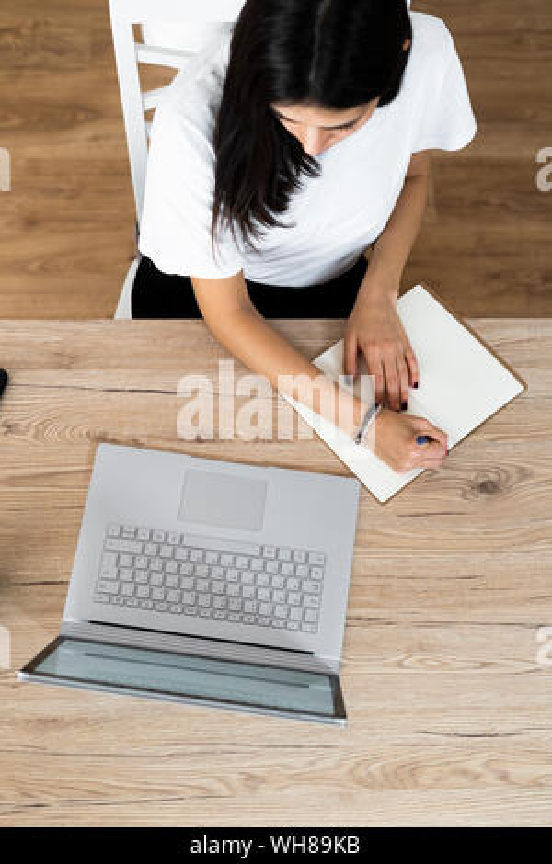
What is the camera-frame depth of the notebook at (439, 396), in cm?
97.8
